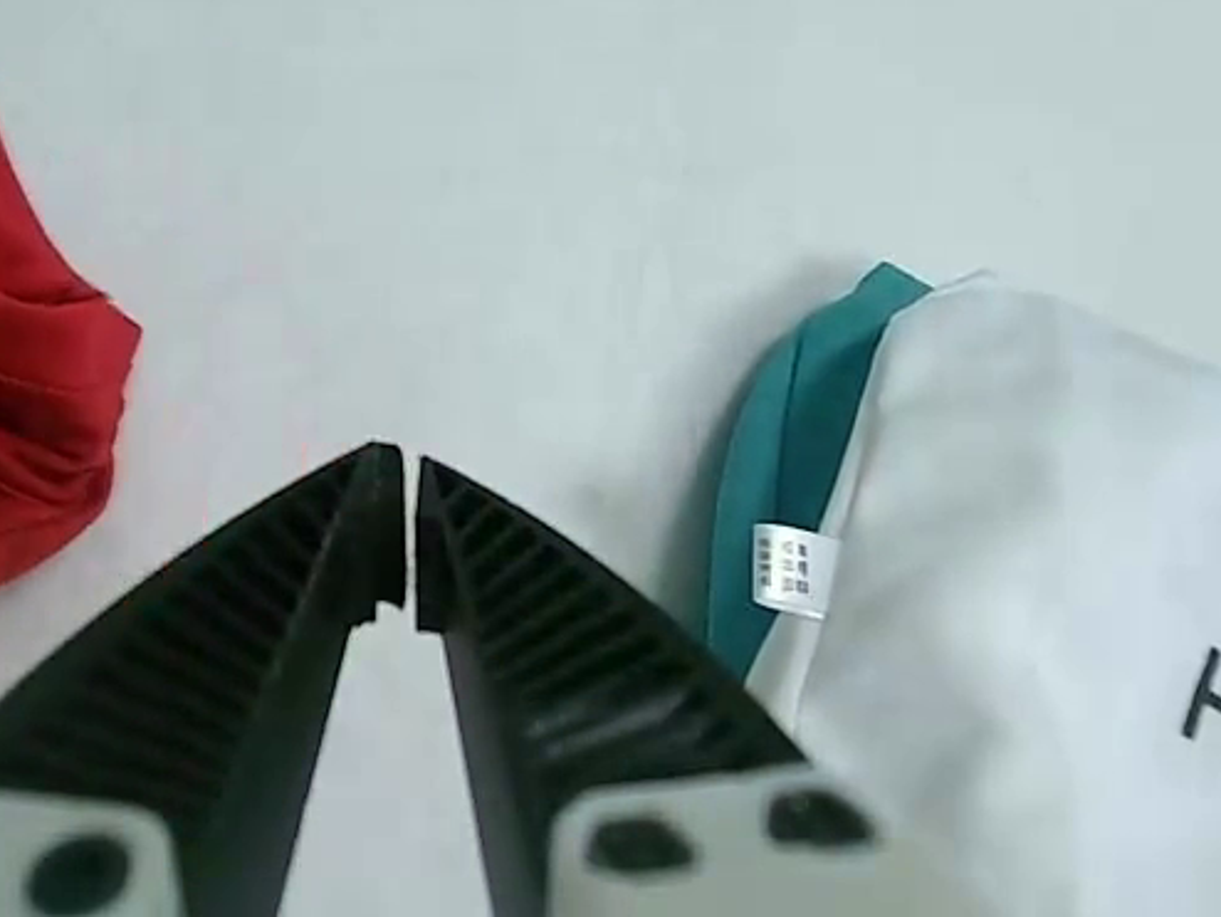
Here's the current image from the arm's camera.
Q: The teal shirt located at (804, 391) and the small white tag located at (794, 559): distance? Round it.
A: 2 in
